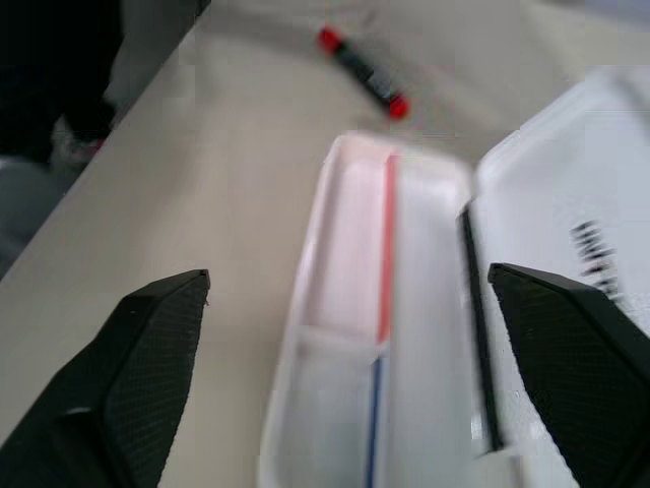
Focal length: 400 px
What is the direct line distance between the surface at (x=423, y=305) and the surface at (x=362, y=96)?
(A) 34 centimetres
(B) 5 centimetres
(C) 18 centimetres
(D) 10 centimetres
(C)
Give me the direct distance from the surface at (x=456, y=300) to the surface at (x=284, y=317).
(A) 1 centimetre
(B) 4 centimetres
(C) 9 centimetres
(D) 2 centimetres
(C)
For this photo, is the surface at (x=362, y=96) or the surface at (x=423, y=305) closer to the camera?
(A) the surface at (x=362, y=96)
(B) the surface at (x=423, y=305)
(B)
